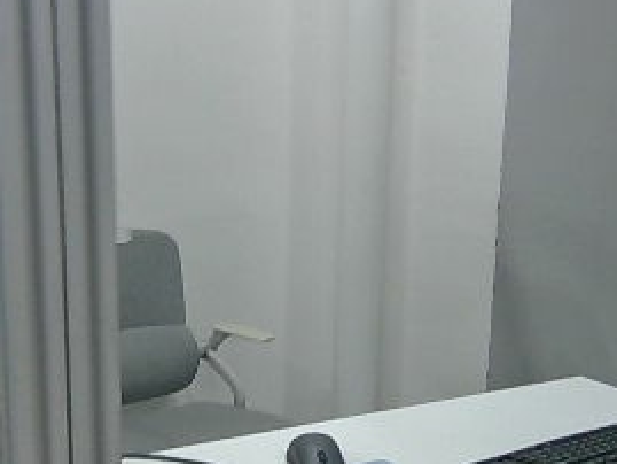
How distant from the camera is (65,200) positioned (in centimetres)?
57.0

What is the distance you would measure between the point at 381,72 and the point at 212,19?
18.15 inches

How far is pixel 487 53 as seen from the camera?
249.3 cm

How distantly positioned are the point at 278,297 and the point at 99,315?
7.993ft

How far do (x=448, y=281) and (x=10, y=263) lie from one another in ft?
7.004

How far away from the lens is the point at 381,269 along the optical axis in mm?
2816

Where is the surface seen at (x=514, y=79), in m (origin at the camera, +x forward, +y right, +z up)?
(2.463, 0.469, 0.345)

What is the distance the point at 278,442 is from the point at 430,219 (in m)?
1.289

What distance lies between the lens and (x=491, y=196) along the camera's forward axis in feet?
8.214

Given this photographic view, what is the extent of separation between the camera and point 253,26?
2.864 metres

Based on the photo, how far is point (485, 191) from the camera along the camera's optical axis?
251.8cm

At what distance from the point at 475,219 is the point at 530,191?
0.470 feet

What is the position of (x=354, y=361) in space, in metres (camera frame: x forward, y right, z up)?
(2.826, 0.122, -0.346)

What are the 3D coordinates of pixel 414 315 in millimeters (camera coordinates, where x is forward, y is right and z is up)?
(2742, 272, -216)

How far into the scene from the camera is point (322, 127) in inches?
113.95

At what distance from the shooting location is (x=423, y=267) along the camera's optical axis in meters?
2.710

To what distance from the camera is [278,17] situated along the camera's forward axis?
2.897m
